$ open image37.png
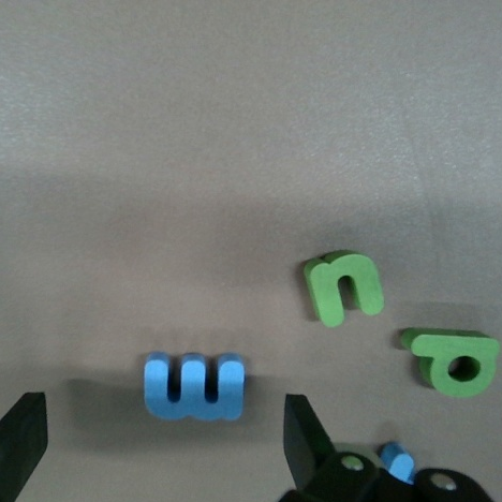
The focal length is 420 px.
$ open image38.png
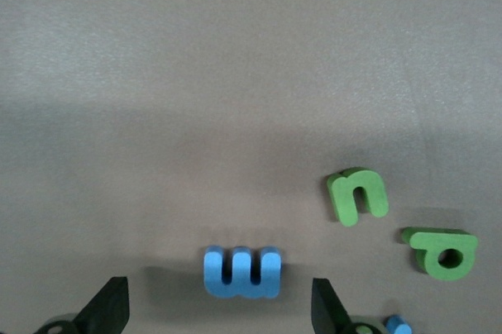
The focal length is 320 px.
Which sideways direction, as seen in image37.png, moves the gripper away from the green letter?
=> left
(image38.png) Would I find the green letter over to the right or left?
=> right
